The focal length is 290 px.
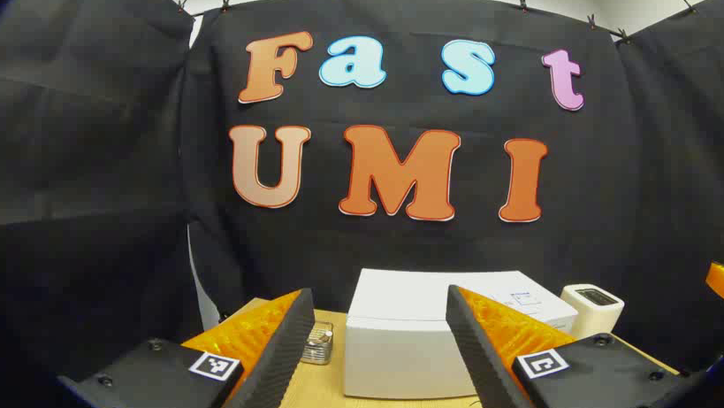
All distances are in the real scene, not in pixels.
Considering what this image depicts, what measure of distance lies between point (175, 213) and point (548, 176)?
1375 millimetres

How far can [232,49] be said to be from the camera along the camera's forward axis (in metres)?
0.91

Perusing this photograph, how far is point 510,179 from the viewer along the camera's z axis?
83.1 centimetres

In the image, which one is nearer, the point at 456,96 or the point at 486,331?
the point at 486,331

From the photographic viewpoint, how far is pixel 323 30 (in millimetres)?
875

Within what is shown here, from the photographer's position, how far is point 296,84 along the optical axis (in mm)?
899

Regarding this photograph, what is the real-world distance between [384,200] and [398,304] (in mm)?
466

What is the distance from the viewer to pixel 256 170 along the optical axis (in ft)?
3.07

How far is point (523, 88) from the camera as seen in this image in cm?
80.3

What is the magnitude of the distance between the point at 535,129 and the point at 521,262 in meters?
0.52

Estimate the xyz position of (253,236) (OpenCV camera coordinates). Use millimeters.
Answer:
(-388, 141, 958)

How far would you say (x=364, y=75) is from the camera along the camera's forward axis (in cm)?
87.4

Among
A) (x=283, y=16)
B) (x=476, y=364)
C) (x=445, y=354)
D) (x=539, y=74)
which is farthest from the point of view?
(x=283, y=16)

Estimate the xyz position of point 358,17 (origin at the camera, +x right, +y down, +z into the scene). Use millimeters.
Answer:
(-22, -801, 858)

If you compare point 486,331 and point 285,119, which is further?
point 285,119

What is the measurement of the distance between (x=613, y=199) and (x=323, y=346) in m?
1.14

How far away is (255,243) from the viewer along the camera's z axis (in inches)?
37.86

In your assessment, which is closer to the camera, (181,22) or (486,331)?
(486,331)

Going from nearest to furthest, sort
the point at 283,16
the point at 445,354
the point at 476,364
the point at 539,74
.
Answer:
the point at 476,364 < the point at 445,354 < the point at 539,74 < the point at 283,16

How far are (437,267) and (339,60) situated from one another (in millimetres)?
873

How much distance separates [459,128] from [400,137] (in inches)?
7.76

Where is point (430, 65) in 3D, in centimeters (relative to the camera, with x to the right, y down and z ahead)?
(23.7, -53.7, 84.1)

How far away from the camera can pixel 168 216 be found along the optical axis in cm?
89.1
